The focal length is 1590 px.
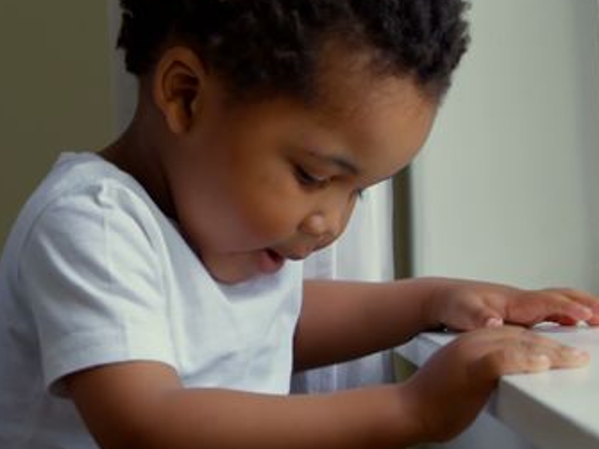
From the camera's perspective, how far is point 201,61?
3.70 ft

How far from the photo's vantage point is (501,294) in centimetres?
129

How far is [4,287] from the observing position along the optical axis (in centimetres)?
116

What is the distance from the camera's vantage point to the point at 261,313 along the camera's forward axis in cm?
120

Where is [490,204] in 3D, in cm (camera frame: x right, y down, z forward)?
(18, -2, 149)

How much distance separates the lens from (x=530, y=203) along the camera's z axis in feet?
4.93

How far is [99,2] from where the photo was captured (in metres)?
2.49

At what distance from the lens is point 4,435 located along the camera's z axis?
1164 millimetres

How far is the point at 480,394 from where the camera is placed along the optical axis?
103cm

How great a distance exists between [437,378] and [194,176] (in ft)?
0.78

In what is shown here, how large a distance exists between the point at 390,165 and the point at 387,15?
0.34ft

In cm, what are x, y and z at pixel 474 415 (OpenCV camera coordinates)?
(11, 13, 105)

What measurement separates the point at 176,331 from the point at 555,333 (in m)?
0.31

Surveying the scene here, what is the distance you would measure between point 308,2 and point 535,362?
0.28 meters

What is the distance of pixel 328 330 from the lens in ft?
4.33

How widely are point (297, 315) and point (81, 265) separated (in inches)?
11.3

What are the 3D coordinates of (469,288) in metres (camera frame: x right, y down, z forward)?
(0.14, 0.05, 1.29)
